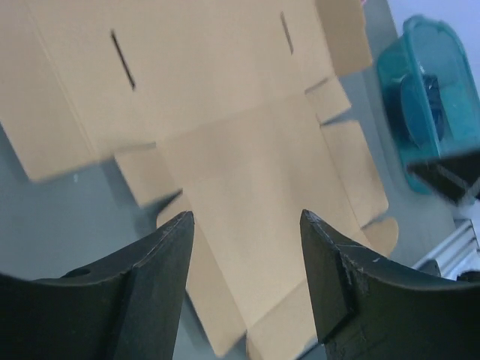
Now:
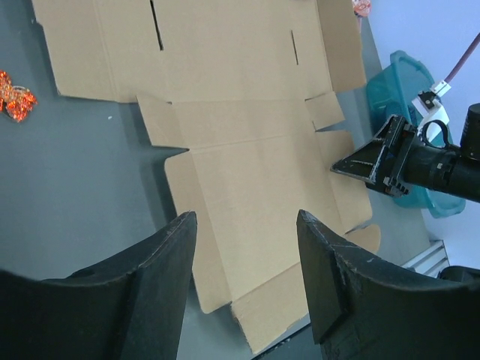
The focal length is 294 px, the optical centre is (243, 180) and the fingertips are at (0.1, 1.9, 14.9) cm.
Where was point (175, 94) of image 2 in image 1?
[158, 132]
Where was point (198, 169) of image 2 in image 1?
[195, 208]
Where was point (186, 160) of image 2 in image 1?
[180, 205]
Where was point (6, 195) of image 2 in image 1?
out of view
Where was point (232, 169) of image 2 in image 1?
[232, 197]
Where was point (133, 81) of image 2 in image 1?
[110, 132]
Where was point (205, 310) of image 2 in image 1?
[219, 353]
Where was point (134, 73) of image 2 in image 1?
[109, 125]
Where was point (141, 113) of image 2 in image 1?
[121, 172]
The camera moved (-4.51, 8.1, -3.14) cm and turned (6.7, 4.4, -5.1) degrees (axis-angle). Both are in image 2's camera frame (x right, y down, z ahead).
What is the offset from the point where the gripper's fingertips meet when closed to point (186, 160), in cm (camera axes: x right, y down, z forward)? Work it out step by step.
Match in image 1: (180, 205)
Lens distortion: small
Without the rotation = (180, 205) rotated by (-6.7, -4.4, 5.1) degrees = (151, 234)
Disparity in y = 234 − 160 = 74 px
Pixels from centre = 234 − 180 = 54 px
Depth = (focal length × move down − pixels from centre × move ahead) ÷ disparity = (294 × 8.1 − 54 × (-3.14)) ÷ 74 = (2381.4 − (-169.56)) ÷ 74 = 2550.96 ÷ 74 = 34.5 cm
Right of the camera = (x − centre x) × depth ÷ focal length = (186 − 243) × 34.5 ÷ 294 = -6.7 cm
Down from the camera = (y − centre y) × depth ÷ focal length = (160 − 180) × 34.5 ÷ 294 = -2.3 cm
Offset = (right, down, depth) − fingertips = (-6.7, -2.3, 34.5) − (0.1, 1.9, 14.9) = (-6.8, -4.2, 19.6) cm
Between the fingers? no
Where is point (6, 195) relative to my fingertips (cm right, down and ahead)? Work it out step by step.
Match in image 1: out of view, so can't triangulate
Depth by eye ≈ 22.9 cm
Right of the camera ≈ -18.8 cm
Down from the camera ≈ 1.2 cm
Offset = (right, down, depth) − fingertips = (-18.8, 1.2, 22.9) − (0.1, 1.9, 14.9) = (-18.9, -0.7, 8.0) cm
Between the fingers? no
